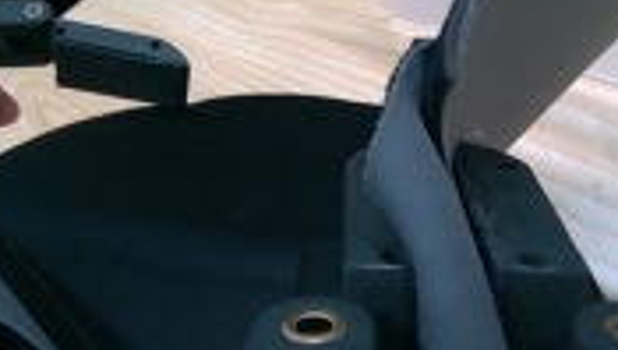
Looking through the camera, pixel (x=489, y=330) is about 8 cm away.
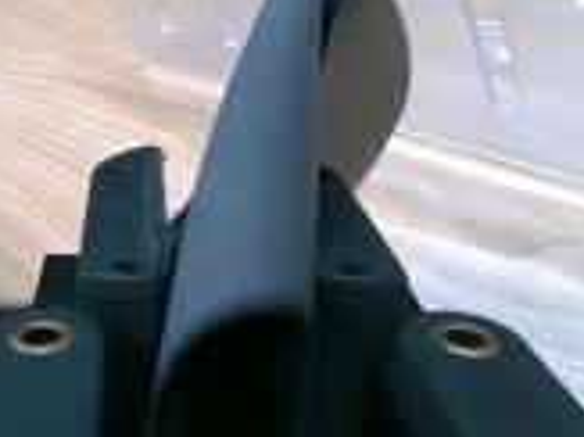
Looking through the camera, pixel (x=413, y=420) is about 7 cm away.
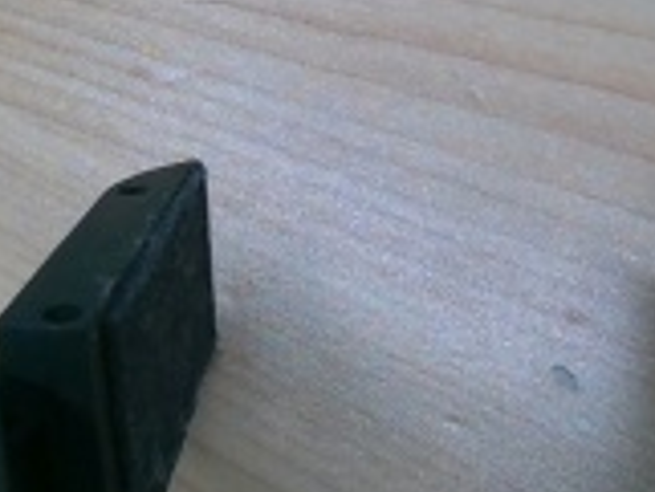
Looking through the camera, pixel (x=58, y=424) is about 7 cm away.
